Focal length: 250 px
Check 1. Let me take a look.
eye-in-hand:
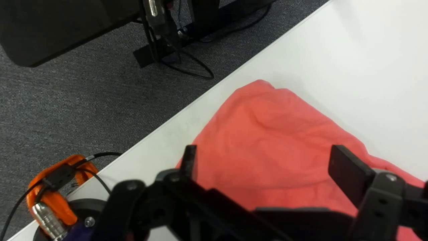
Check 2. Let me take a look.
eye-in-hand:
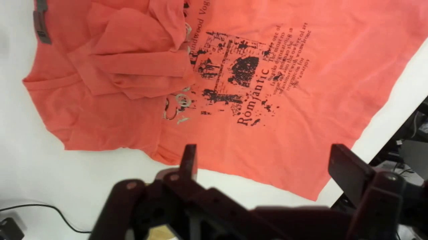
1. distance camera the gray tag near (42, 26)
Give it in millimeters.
I'd say 340mm.
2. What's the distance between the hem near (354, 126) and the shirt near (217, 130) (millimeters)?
approx 235mm
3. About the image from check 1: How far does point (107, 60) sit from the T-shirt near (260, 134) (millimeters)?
Estimated: 932mm.
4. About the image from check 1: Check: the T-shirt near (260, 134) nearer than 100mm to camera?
no
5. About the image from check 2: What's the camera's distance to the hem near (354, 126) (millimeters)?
Estimated at 421mm.
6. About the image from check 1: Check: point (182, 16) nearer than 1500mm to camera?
yes
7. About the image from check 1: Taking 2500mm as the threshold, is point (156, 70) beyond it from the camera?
no
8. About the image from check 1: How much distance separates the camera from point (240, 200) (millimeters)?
I'd estimate 347mm.
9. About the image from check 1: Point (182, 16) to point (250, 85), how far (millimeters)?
It's about 806mm.
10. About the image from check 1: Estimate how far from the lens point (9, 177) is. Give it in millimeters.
1104mm, roughly.
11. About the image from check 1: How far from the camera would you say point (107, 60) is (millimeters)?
That's 1054mm.
